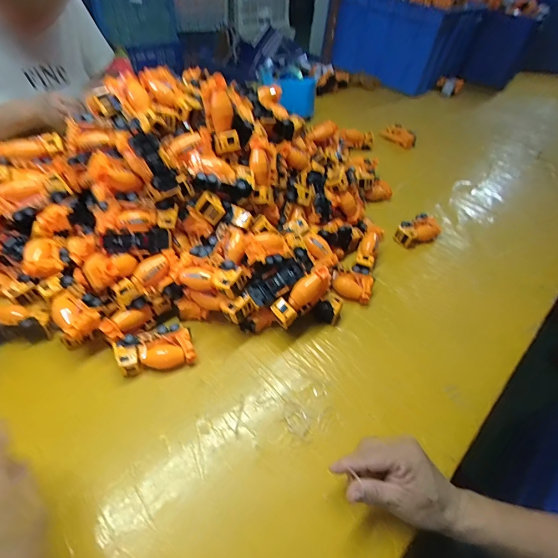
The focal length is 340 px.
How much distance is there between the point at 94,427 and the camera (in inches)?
17.10

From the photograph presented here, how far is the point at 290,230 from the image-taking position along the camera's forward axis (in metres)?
0.589

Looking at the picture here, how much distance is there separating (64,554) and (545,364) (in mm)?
1691

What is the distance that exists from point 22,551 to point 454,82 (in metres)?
1.753

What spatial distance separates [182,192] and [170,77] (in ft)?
0.678

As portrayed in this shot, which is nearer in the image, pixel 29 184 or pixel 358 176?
pixel 29 184

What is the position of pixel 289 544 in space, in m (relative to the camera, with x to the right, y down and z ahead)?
(0.012, 0.284, 0.367)

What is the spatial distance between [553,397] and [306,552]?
3.488ft

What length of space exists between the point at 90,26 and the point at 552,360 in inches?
79.36

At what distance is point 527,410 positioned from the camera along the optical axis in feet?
3.565

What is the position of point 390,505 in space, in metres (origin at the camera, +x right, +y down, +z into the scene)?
(0.114, 0.231, 0.350)

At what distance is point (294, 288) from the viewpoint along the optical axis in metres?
0.521

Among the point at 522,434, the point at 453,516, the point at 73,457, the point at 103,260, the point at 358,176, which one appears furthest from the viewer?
the point at 522,434

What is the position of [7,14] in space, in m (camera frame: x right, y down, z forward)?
(-0.622, -0.606, 0.784)

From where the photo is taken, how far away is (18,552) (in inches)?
10.30

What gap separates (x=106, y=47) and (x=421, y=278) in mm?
1151

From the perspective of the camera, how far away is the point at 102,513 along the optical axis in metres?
0.369

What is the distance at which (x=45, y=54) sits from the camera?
887mm

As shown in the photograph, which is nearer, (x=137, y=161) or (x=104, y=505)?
(x=104, y=505)

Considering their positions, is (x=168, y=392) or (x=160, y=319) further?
(x=160, y=319)

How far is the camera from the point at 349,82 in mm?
1482

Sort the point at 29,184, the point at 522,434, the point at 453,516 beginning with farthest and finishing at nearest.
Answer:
1. the point at 522,434
2. the point at 29,184
3. the point at 453,516

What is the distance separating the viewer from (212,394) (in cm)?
47.0
